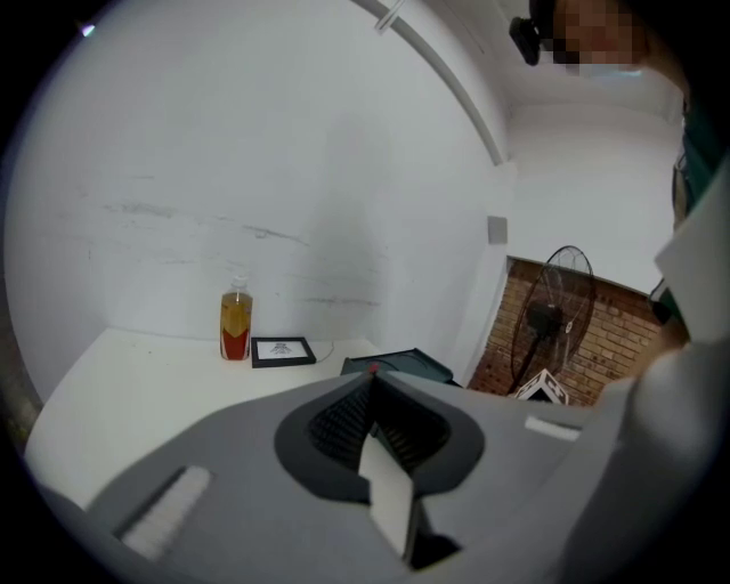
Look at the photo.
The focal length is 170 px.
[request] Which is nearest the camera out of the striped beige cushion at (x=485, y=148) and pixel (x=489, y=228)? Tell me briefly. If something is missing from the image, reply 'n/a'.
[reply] n/a
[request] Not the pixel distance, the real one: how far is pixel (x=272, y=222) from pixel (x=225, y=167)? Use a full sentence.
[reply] A string stretched from pixel (x=272, y=222) to pixel (x=225, y=167) would measure 0.168 m.
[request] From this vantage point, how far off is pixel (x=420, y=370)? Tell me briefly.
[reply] The photo places pixel (x=420, y=370) at a depth of 0.399 m.
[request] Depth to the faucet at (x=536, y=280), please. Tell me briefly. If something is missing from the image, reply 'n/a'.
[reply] n/a
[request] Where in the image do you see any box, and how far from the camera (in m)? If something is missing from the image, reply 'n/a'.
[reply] (x=399, y=366), 0.387 m
